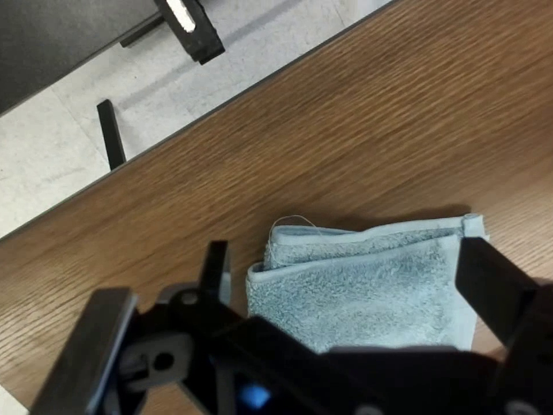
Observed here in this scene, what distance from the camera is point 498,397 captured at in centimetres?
7.3

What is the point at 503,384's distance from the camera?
76 mm

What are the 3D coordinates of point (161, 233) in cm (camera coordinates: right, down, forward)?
(-7.9, 1.8, 28.9)

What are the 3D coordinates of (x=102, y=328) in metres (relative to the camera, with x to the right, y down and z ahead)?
(-0.041, 0.029, 0.099)

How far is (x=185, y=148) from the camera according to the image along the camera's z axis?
27.2 centimetres

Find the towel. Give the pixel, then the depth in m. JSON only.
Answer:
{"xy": [361, 294], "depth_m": 0.303}

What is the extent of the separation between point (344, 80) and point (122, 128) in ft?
2.67

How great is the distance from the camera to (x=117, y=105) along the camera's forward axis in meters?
0.95

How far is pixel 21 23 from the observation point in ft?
0.78

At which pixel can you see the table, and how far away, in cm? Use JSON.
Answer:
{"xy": [309, 150], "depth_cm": 28.1}

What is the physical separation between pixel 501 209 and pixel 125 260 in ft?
0.90

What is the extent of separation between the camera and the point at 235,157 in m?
0.28

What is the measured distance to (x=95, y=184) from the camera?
0.28 m

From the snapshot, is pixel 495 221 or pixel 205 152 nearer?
pixel 205 152

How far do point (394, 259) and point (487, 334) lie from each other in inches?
4.90

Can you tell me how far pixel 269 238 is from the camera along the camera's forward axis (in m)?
0.29

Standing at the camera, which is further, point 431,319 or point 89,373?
point 431,319

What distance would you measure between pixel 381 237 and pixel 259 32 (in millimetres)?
726

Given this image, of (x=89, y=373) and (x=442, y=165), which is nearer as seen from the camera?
(x=89, y=373)
